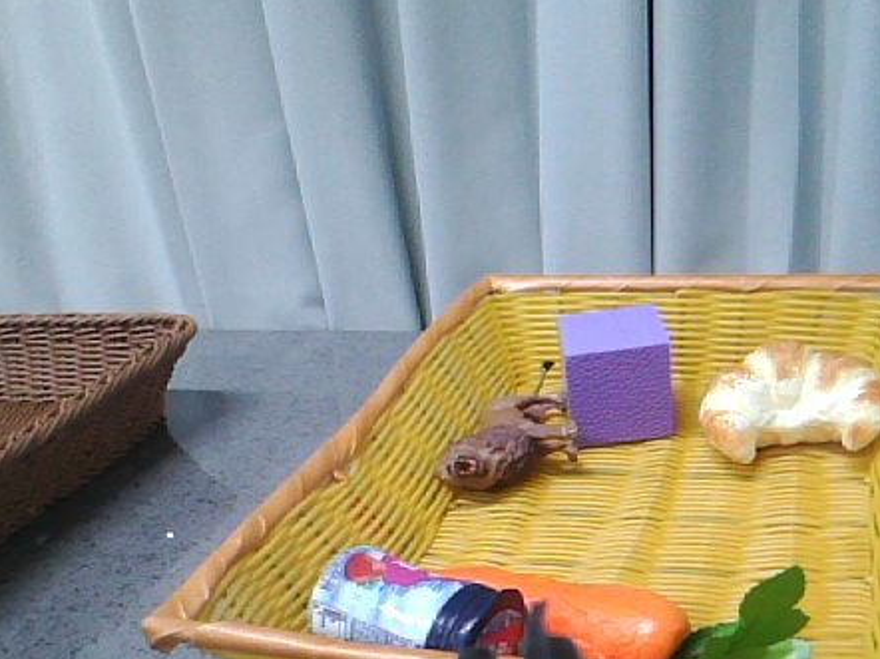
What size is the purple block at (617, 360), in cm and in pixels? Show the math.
Physical span ≈ 7.8 cm
Edge pixels: (611, 310), (627, 440)
Span in the image = √((627 − 611)² + (440 − 310)²) = 131 px
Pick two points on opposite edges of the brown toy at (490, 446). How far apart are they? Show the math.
Physical span ≈ 6.9 cm
Edge pixels: (438, 466), (553, 423)
Span in the image = √((553 − 438)² + (466 − 423)²) = 123 px
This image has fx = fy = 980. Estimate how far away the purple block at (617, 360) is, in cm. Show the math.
Depth = focal length × physical span ÷ span in the image = 980 × 7.8 ÷ 131 = 58.4 cm
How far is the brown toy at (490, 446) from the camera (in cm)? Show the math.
Depth = focal length × physical span ÷ span in the image = 980 × 6.9 ÷ 123 = 55.0 cm
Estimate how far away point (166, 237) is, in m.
0.850
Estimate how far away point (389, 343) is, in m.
0.803
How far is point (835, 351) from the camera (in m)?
0.600
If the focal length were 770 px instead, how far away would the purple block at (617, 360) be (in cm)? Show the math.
Depth = focal length × physical span ÷ span in the image = 770 × 7.8 ÷ 131 = 45.8 cm
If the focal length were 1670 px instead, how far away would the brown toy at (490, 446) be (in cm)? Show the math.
Depth = focal length × physical span ÷ span in the image = 1670 × 6.9 ÷ 123 = 93.7 cm
